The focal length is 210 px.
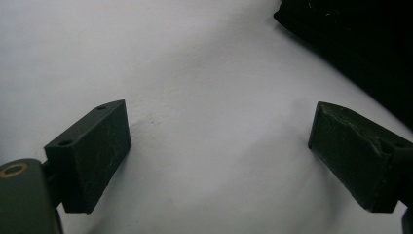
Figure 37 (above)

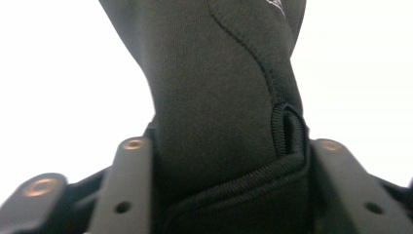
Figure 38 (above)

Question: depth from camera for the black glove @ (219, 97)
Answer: 7.5 centimeters

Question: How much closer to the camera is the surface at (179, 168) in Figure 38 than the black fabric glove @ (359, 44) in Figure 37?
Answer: 3.7 centimeters

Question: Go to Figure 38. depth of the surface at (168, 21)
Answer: 7.8 centimeters

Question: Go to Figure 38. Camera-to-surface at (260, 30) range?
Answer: 7.7 centimeters

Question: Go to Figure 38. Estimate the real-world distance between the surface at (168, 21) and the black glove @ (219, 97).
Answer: 3.4 centimeters

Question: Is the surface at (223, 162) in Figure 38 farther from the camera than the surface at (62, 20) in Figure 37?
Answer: No

